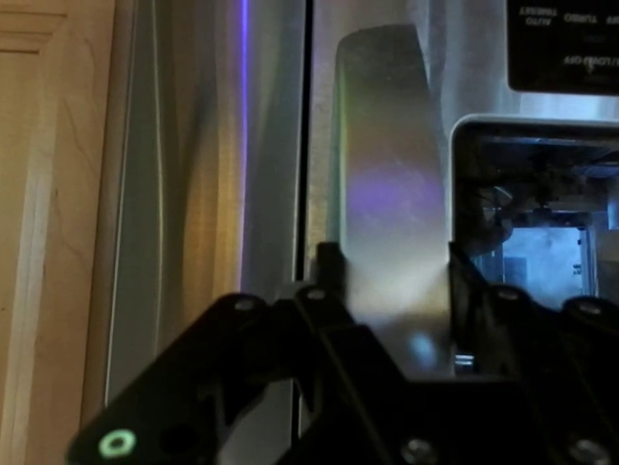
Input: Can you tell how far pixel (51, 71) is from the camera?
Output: 0.286 m
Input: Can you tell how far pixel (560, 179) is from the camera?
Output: 0.235 m
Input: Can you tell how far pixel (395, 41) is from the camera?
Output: 0.193 m
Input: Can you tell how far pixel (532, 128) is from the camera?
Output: 0.207 m
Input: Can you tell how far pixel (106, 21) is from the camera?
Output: 0.282 m
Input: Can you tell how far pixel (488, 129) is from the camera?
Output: 0.209 m
